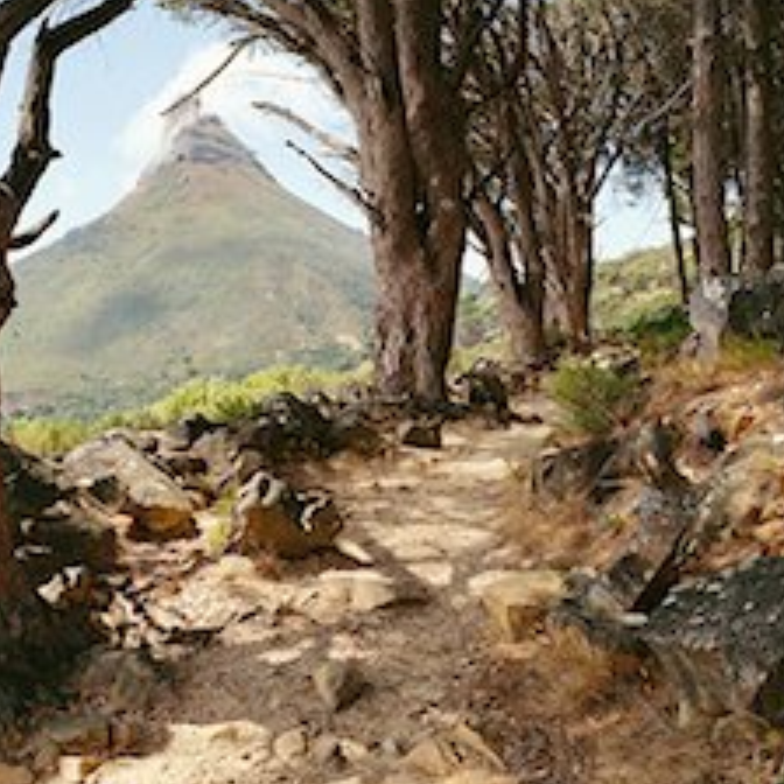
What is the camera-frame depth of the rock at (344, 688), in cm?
343.6
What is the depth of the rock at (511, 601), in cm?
370.4
